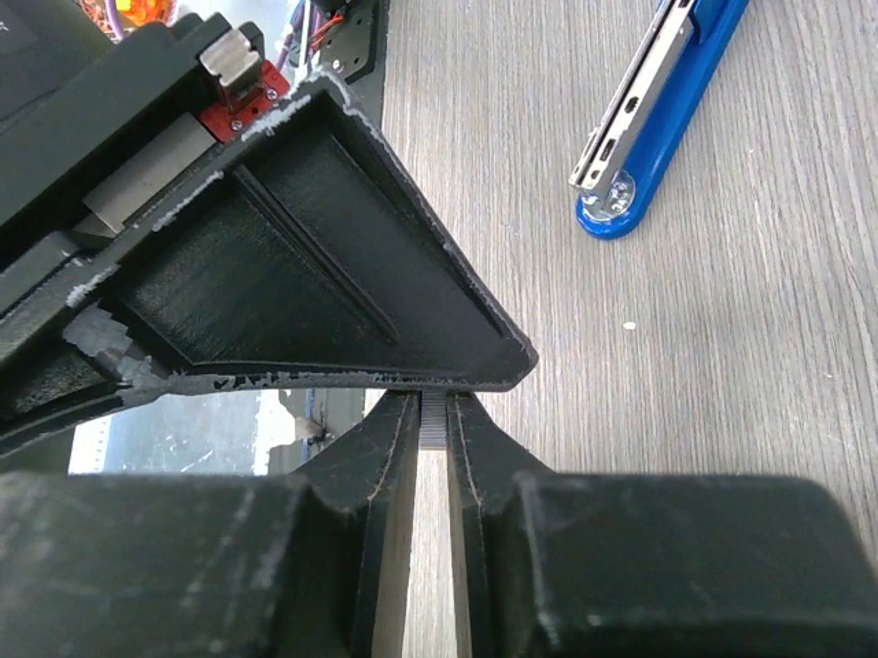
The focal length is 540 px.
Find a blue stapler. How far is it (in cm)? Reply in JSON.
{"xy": [623, 163], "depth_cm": 26.8}
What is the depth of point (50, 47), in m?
0.103
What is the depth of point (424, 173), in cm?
38.3
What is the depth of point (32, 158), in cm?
8.8
